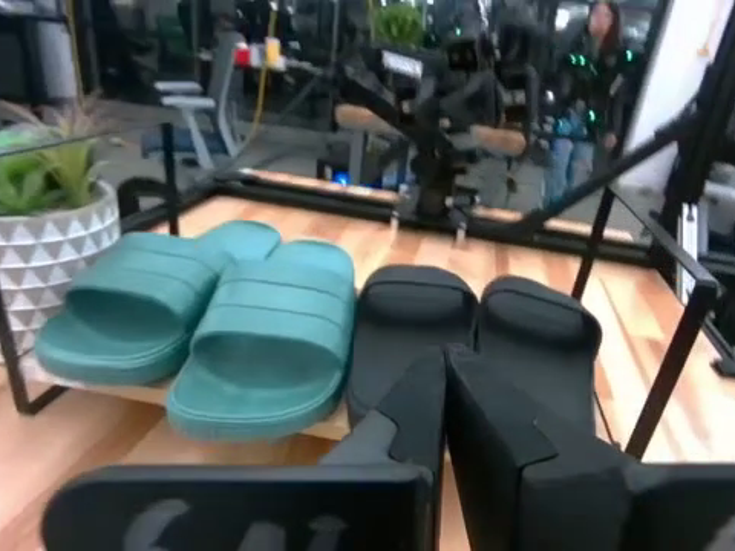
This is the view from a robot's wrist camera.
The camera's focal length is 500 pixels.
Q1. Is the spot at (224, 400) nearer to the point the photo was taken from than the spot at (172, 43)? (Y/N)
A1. Y.

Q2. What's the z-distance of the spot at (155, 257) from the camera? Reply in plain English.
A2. Around 374 mm.

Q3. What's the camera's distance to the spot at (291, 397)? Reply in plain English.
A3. 307 mm or so.

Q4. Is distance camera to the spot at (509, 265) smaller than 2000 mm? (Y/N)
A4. Y.

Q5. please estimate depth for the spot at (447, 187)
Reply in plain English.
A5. Roughly 776 mm from the viewpoint.

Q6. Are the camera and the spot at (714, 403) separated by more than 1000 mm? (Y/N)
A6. N.

